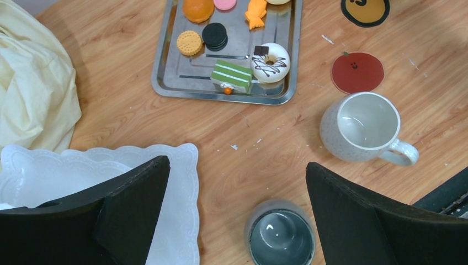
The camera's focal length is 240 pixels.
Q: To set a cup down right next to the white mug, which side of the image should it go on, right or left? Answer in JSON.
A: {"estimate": "right"}
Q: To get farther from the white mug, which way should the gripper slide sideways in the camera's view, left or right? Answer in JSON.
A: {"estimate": "left"}
